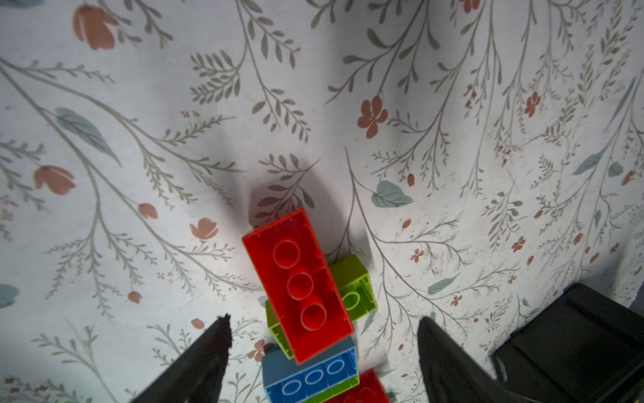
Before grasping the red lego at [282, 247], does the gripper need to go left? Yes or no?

Yes

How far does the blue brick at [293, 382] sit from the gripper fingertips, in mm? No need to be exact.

88 mm

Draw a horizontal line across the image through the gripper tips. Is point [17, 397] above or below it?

Below

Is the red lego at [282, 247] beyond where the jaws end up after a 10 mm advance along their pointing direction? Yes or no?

Yes

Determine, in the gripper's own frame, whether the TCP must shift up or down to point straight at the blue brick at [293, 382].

Down

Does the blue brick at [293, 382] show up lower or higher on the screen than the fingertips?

Lower

